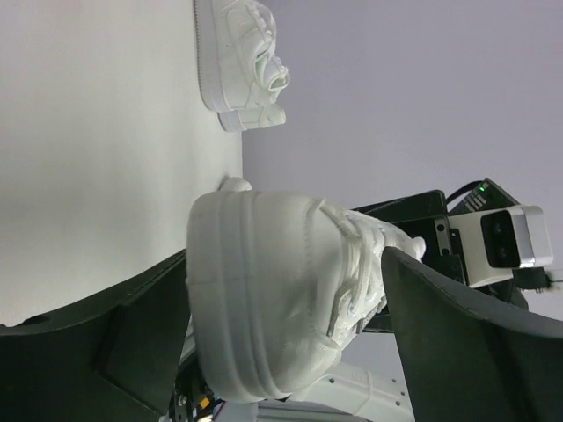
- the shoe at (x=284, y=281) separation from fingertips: 1.2 in.
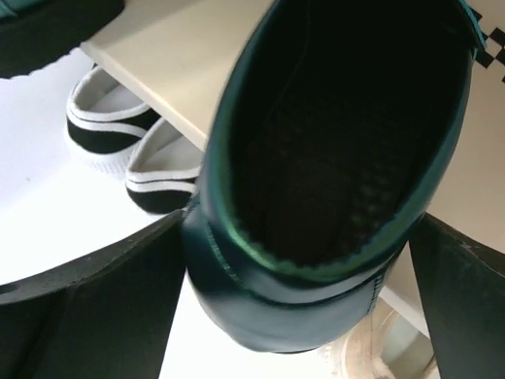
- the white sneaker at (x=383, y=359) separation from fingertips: 7.5 in.
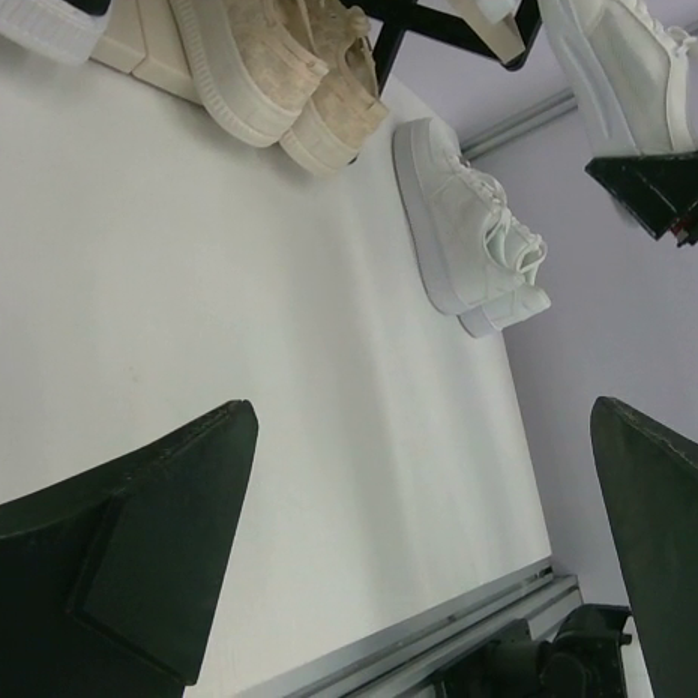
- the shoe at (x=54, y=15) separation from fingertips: 12.2 in.
